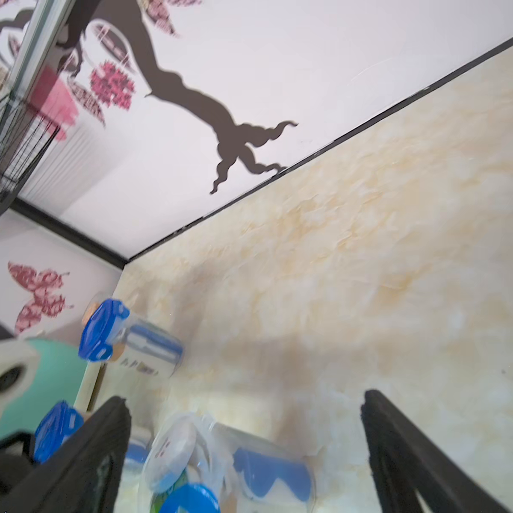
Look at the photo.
Input: What about the blue lid at pixel <94, 348>, within 0.7 m of the jaw tips?
Output: Yep.
